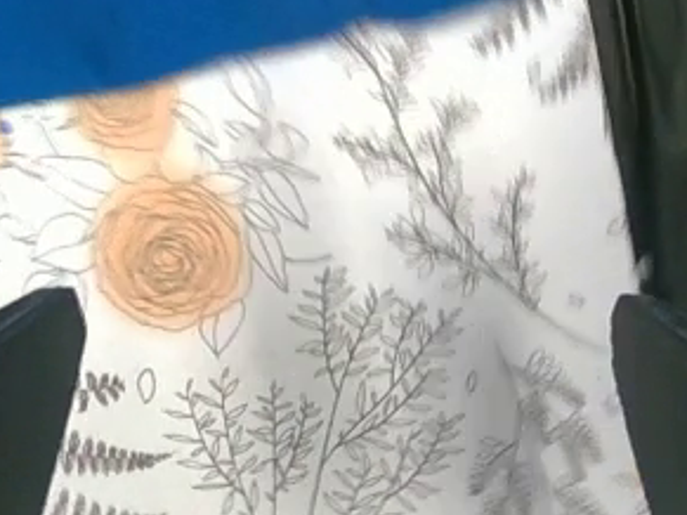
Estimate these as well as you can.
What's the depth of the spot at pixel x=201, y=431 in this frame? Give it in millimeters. ~247 mm
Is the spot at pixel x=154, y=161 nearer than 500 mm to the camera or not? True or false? true
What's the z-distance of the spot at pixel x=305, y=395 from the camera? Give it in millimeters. ~244 mm
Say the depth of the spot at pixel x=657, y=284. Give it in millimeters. ~234 mm
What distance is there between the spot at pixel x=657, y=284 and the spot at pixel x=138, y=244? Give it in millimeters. ~132 mm
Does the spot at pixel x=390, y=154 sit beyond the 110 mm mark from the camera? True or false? true
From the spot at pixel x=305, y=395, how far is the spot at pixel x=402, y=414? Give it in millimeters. ~26 mm
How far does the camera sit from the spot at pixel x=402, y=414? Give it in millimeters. ~244 mm
